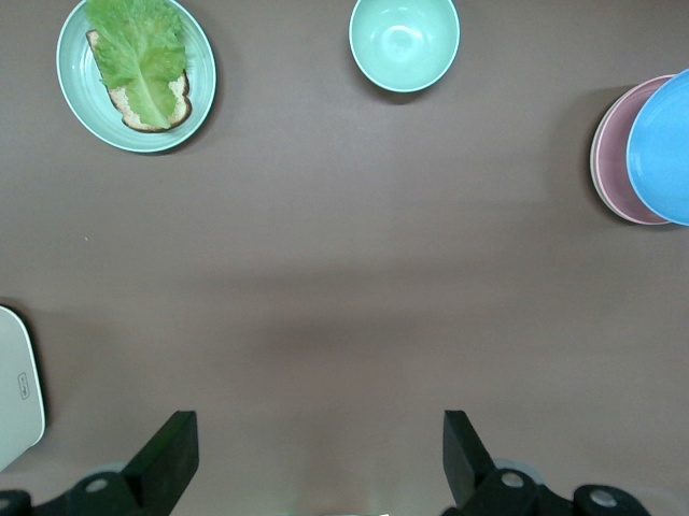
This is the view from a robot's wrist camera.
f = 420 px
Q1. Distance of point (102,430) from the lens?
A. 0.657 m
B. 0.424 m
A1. A. 0.657 m

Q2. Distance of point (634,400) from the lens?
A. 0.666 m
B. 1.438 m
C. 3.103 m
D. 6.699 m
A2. A. 0.666 m

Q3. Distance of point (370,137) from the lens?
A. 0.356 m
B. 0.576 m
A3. B. 0.576 m

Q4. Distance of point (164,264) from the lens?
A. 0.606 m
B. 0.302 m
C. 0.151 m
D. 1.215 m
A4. A. 0.606 m

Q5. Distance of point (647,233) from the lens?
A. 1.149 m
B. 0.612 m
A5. B. 0.612 m

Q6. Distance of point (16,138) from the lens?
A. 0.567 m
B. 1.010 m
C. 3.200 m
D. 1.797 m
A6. A. 0.567 m

